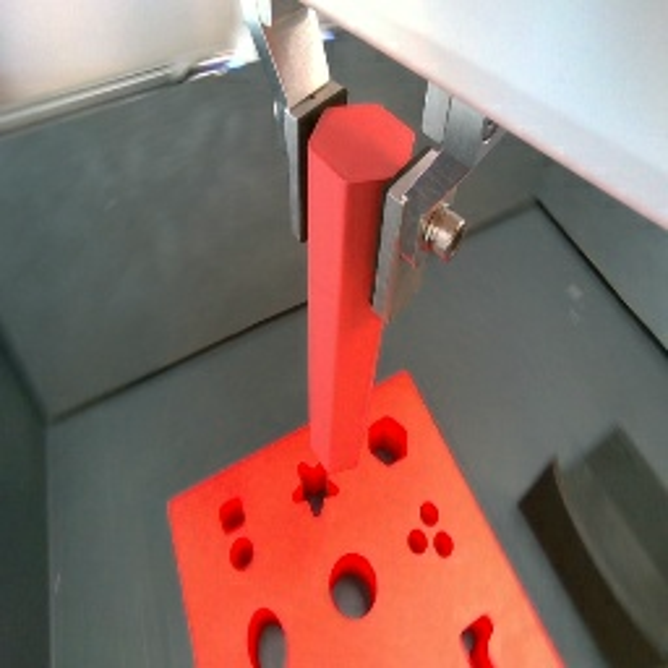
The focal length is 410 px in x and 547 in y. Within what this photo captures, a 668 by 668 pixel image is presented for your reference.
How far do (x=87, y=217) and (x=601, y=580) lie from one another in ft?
1.668

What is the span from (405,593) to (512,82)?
29.0 cm

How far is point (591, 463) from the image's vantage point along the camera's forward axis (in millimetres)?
385

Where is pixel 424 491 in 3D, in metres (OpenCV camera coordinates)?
(0.080, 0.095, 0.334)

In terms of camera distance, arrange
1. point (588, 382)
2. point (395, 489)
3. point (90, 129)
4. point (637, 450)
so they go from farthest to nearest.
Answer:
point (588, 382) > point (90, 129) > point (637, 450) > point (395, 489)

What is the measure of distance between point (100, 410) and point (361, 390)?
1.157 feet

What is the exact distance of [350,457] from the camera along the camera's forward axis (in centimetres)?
23.5

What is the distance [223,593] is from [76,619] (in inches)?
5.58

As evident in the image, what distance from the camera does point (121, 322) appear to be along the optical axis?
1.399 ft

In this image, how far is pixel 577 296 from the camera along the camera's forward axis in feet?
1.609

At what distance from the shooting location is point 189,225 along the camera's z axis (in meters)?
0.435

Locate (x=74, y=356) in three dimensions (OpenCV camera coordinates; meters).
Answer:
(-0.259, 0.015, 0.417)

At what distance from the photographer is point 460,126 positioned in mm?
103

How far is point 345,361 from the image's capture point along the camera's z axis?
168 mm

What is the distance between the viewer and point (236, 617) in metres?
0.294

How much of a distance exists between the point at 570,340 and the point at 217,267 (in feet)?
1.314

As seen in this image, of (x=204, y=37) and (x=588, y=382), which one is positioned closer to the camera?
(x=588, y=382)

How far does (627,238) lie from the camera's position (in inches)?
18.29

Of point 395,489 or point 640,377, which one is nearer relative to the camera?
point 395,489

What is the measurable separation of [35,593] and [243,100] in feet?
1.290

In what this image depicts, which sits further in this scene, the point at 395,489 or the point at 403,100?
the point at 403,100

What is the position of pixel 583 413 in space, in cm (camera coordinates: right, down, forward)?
(26.6, 5.9, 41.9)

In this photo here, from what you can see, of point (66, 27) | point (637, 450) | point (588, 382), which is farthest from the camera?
point (66, 27)
